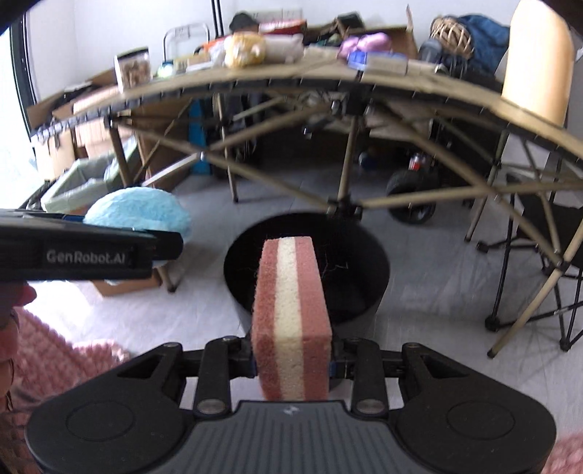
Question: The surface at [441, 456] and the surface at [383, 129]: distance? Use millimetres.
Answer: That's roughly 829 millimetres.

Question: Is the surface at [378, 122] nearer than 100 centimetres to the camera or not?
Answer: yep

